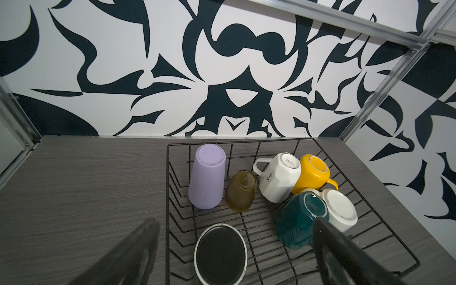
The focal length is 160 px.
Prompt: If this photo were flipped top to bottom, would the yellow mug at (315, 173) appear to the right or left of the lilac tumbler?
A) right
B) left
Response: A

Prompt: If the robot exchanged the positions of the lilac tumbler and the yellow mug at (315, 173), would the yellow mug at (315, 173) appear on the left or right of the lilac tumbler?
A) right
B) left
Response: B

